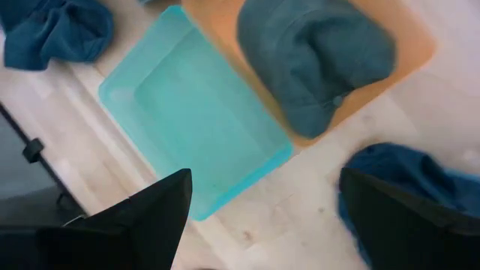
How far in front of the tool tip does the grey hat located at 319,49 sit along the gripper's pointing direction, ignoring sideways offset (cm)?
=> Estimated 21.0 centimeters.
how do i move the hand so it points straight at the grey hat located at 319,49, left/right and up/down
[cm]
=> Move 8.2 centimeters to the right and 5.1 centimeters up.
